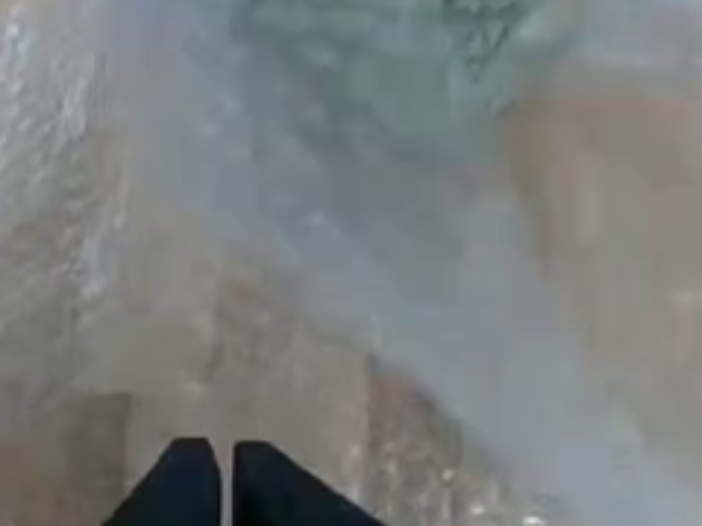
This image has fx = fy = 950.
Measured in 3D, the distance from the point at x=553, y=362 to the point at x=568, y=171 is 5 centimeters.
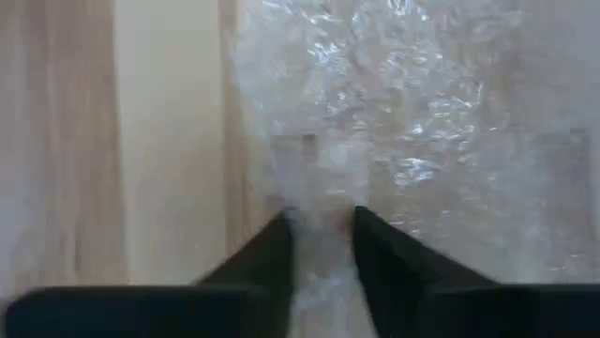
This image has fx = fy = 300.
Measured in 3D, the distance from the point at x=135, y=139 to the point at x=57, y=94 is 3 centimeters.
